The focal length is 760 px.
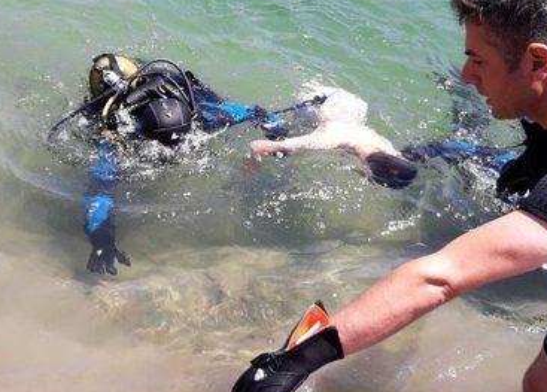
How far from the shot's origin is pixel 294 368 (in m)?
2.07

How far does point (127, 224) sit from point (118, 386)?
140 centimetres

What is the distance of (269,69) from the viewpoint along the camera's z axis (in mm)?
6320

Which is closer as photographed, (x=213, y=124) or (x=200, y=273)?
(x=200, y=273)

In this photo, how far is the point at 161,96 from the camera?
14.4ft

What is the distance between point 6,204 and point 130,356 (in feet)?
5.07

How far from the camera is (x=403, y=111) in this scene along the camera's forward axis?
5.88 meters

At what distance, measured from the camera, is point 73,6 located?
6.88 m

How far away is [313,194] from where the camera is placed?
15.3 feet

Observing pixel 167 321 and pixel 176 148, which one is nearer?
pixel 167 321

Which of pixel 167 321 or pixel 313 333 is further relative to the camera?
pixel 167 321

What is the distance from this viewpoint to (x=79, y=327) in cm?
339

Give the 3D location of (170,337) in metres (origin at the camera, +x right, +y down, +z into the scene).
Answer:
(-0.45, 0.62, 3.38)

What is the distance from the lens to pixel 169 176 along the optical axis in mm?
4649

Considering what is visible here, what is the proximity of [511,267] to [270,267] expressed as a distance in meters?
2.11

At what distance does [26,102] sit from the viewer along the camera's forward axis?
5.50 m

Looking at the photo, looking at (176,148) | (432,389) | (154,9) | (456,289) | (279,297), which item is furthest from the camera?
(154,9)

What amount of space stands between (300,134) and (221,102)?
0.60 metres

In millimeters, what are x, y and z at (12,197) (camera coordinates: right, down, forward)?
(-1501, 8, 4409)

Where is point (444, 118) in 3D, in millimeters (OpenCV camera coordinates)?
(1299, -588, 5779)

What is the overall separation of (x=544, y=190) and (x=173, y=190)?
2917 millimetres

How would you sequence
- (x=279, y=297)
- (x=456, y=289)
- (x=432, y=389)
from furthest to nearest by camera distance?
(x=279, y=297) > (x=432, y=389) > (x=456, y=289)

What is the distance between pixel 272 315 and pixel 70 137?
2.03 meters
